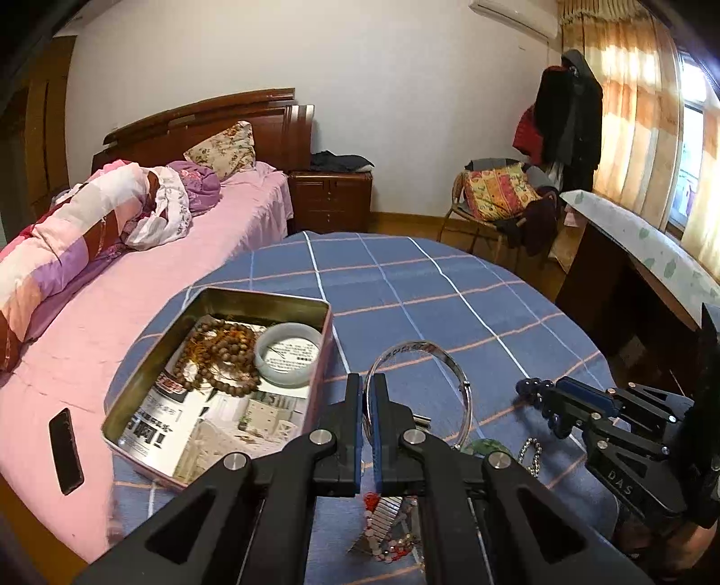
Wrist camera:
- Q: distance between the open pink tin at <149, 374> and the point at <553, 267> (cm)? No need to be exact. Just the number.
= 253
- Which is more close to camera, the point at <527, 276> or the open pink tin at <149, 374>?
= open pink tin at <149, 374>
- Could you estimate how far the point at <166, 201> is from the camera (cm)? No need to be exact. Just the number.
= 81
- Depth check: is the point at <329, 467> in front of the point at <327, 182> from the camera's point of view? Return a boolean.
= true
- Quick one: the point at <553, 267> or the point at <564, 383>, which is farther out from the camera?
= point at <553, 267>
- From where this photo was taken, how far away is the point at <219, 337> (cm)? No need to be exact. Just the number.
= 25
